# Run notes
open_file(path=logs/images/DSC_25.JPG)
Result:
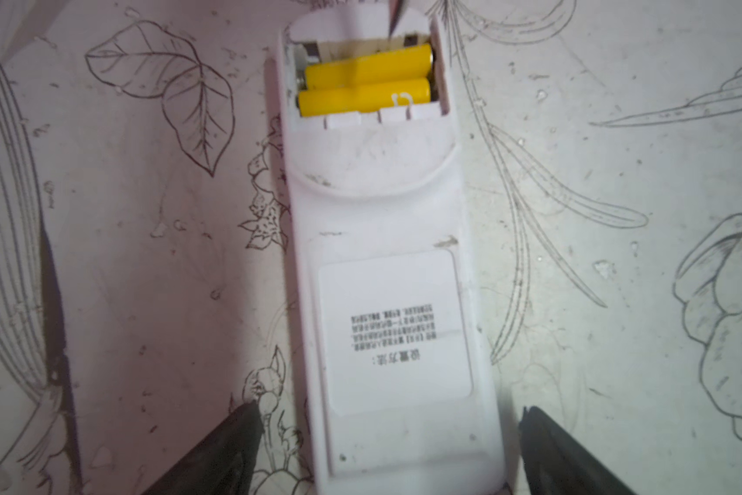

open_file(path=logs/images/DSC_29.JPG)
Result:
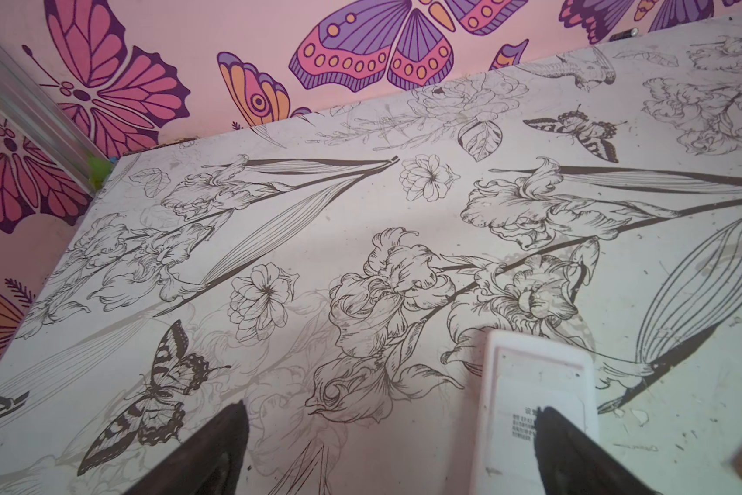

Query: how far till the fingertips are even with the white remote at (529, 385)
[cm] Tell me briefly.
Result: Estimated 4.7 centimeters.
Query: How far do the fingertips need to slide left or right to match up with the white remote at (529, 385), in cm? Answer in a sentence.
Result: I'd say 7.6 centimeters right.
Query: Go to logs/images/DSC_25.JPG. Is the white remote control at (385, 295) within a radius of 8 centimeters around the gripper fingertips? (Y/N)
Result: Y.
